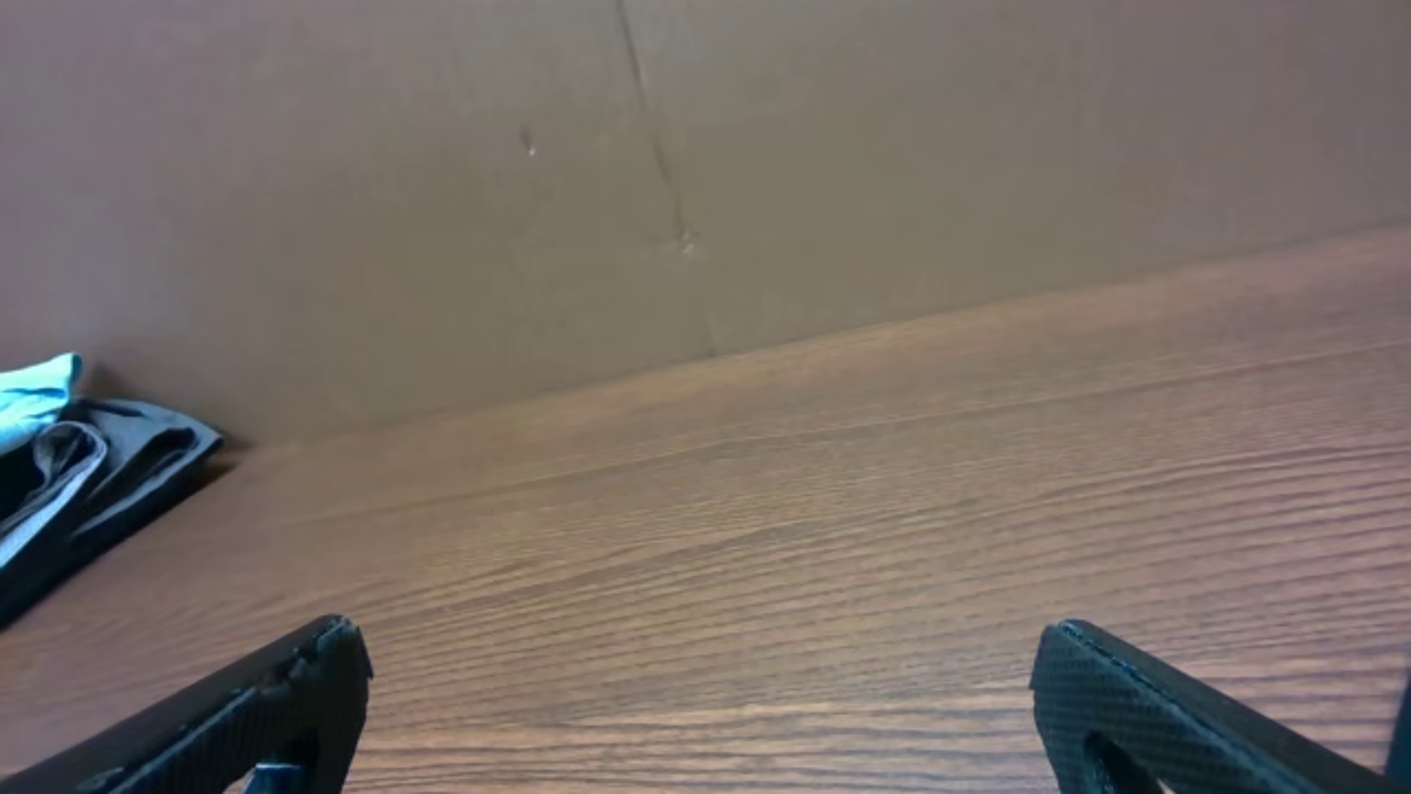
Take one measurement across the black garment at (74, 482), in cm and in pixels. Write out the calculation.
Actual span ≈ 10.9 cm
Endpoints: (40, 434), (117, 542)
Span in pixels = √((117 − 40)² + (542 − 434)²) = 133 px
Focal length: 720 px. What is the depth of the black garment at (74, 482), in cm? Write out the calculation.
Distance from the camera = focal length × actual span / span in pixels = 720 × 10.9 / 133 = 59.0 cm
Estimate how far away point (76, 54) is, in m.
0.565
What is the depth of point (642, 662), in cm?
34.3
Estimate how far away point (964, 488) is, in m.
0.393
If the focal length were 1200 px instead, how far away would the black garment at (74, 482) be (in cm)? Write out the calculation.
Distance from the camera = focal length × actual span / span in pixels = 1200 × 10.9 / 133 = 98.3 cm
